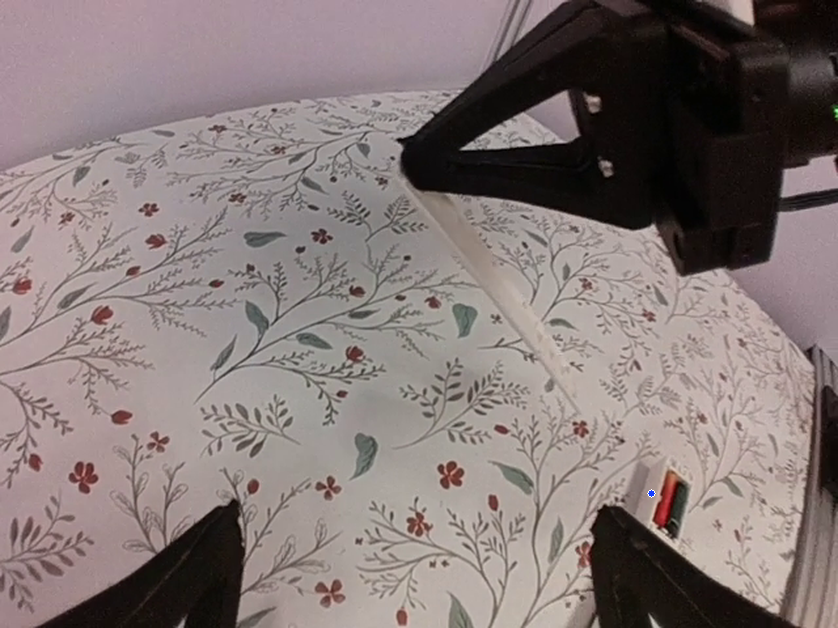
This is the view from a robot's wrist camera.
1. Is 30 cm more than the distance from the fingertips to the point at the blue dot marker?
yes
